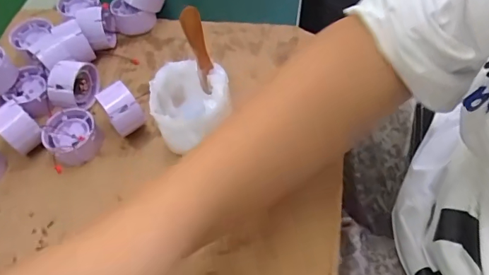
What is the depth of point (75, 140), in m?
0.39
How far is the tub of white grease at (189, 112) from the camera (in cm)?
38.5
